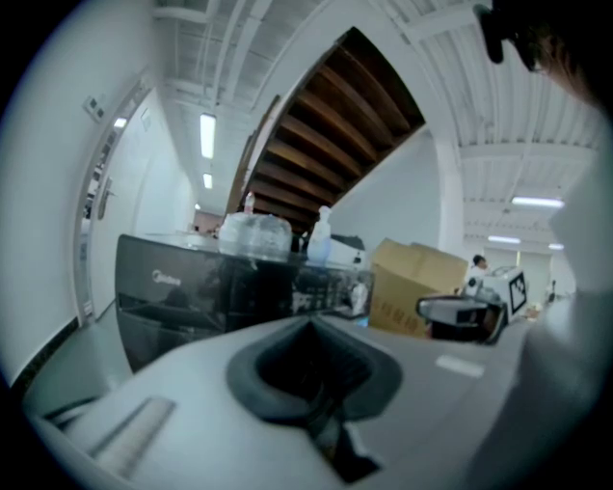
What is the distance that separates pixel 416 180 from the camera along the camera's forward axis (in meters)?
1.24

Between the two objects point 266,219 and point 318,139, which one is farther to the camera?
point 318,139

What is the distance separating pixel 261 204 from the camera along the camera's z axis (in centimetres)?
189.1

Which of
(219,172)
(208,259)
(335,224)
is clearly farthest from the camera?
(219,172)

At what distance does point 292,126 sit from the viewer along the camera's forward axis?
109.6cm

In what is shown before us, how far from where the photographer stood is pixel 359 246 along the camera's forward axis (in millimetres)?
1440

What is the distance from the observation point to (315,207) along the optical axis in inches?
84.83

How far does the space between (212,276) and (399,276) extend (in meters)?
0.85

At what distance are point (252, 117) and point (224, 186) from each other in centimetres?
269.5

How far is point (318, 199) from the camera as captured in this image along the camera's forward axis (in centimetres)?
202.5

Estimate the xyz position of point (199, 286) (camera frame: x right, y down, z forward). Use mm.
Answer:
(-156, 61, 180)

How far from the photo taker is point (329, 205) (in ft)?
7.09

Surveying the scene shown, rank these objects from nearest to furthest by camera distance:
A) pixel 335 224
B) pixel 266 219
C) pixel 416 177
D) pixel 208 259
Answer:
pixel 208 259 → pixel 266 219 → pixel 416 177 → pixel 335 224

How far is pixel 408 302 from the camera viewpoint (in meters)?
0.66

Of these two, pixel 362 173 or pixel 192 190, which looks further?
pixel 192 190

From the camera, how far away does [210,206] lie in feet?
11.49

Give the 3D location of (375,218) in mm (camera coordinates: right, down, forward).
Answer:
(820, -318, 1615)

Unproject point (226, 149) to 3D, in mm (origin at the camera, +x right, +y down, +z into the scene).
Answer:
(-1469, -1775, 2199)

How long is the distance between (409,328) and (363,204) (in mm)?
1505

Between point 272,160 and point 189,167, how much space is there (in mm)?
2590

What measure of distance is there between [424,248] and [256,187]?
74.60 inches

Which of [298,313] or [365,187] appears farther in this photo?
[365,187]

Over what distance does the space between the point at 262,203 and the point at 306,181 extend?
66.3 centimetres
